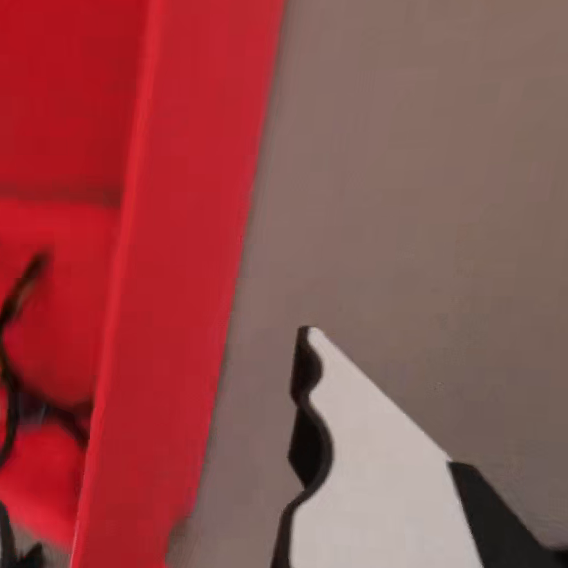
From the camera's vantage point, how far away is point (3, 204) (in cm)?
29.8

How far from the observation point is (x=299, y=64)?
0.247 m

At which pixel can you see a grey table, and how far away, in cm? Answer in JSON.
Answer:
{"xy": [522, 149], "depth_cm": 21.9}

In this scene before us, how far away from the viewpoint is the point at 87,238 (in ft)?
0.905

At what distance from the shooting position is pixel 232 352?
247mm

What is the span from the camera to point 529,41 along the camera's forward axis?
0.727ft

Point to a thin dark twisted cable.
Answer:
(8, 314)

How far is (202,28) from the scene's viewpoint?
176 mm

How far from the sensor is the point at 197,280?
0.202 m
